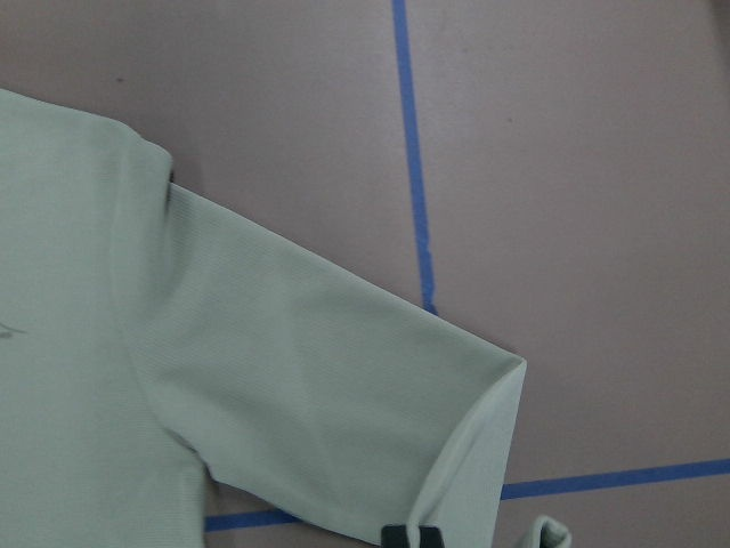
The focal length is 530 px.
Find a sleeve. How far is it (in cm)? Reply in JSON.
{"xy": [325, 399], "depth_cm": 36.7}
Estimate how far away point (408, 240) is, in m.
0.384
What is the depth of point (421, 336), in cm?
37.4
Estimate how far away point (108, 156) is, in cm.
38.8
